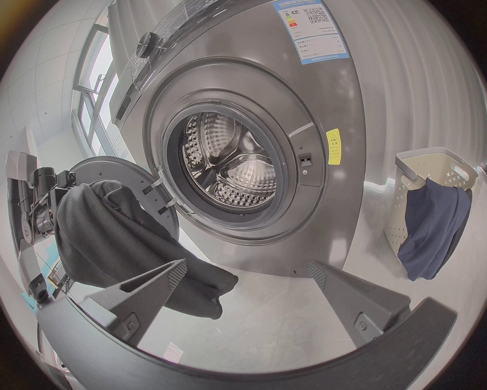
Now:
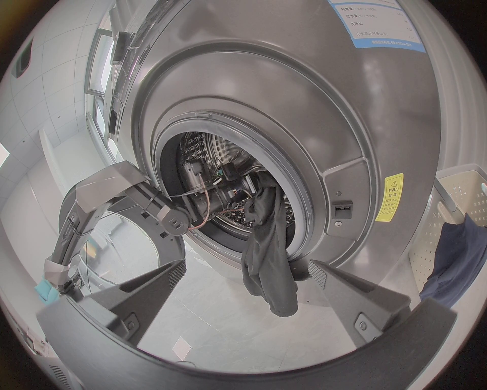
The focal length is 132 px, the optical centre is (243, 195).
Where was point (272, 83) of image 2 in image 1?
[257, 83]
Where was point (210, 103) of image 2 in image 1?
[218, 94]
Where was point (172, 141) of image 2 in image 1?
[183, 122]
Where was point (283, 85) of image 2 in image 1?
[263, 84]
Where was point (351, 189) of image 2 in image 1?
[308, 144]
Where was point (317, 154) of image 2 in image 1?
[284, 123]
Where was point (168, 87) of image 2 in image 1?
[186, 81]
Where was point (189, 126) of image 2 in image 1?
[202, 109]
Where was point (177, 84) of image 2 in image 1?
[195, 80]
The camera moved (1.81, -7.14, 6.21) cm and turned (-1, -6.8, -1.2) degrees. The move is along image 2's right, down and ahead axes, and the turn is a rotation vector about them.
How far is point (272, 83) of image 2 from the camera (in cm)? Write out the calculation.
Same point in image 1: (257, 83)
Lens distortion: too large to triangulate
Estimated depth ≈ 8.1 cm
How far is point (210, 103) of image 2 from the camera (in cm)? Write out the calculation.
Same point in image 1: (218, 94)
Lens distortion: too large to triangulate
Estimated depth ≈ 11.5 cm
